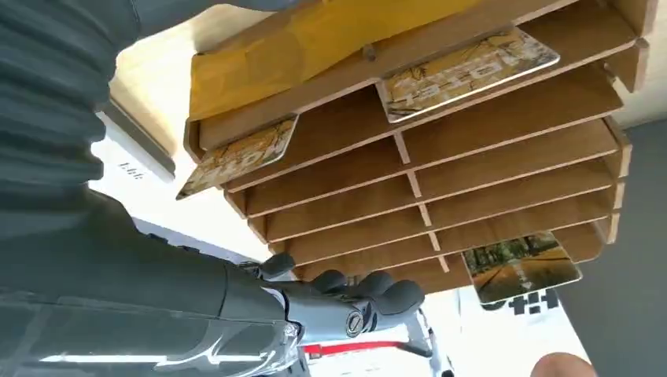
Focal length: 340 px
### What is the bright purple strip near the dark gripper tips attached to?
The strip is red, not purple.

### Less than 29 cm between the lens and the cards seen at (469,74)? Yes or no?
Yes

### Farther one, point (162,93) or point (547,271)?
Point (162,93)

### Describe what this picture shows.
A dark robotic arm or gripper reaches near a brown slotted wooden rack with several printed cards in or against it, above a bright white surface.

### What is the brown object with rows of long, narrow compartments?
It is a wooden rack or shelf unit with many narrow slots.

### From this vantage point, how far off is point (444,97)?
11.2 cm

